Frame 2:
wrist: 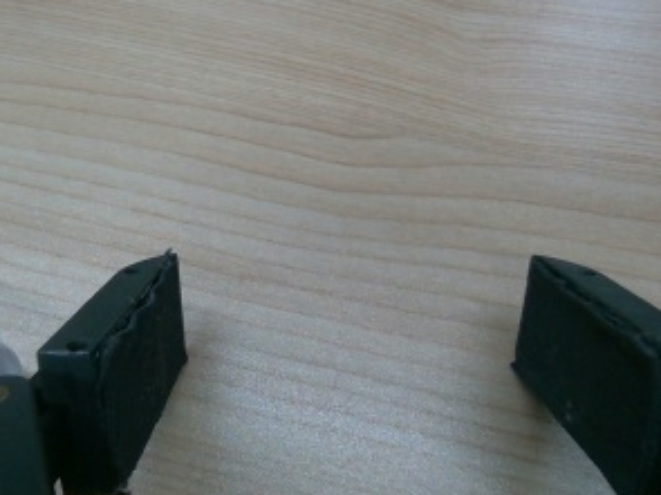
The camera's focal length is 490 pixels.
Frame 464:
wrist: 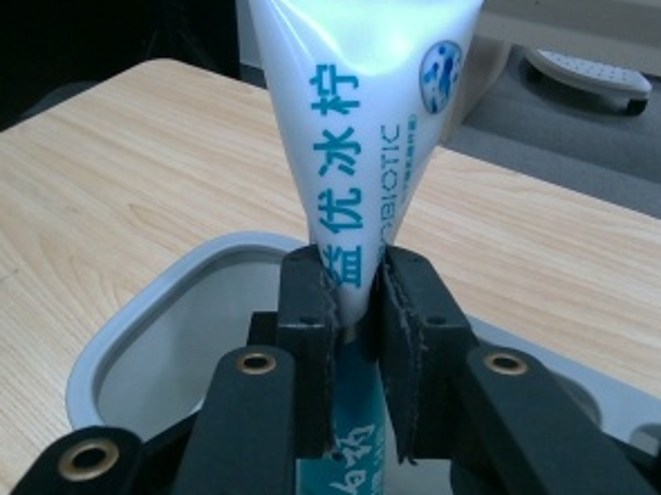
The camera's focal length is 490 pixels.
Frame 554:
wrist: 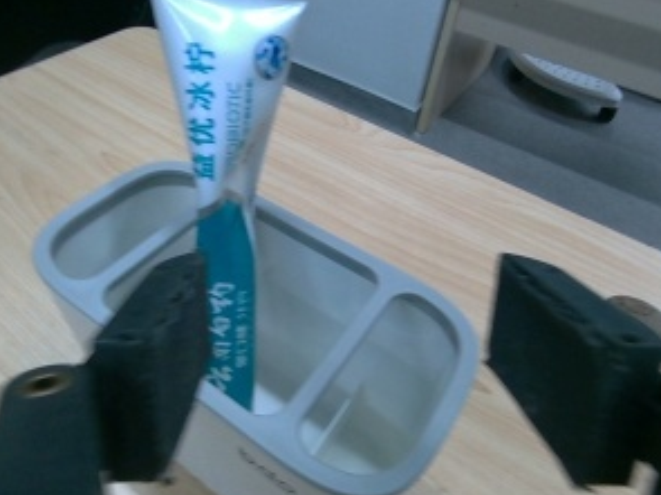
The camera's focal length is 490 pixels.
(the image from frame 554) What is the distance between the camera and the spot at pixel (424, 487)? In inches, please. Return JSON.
{"answer_in": 9.2}
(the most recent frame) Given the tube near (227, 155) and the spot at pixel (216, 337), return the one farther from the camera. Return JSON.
{"answer": "spot at pixel (216, 337)"}
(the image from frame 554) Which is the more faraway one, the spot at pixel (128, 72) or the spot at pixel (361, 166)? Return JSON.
{"answer": "spot at pixel (128, 72)"}
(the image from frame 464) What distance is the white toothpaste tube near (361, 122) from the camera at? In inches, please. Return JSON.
{"answer_in": 3.0}
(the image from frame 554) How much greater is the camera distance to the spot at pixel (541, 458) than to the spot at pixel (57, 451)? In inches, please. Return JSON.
{"answer_in": 7.8}
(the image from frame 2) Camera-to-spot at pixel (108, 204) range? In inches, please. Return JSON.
{"answer_in": 4.8}
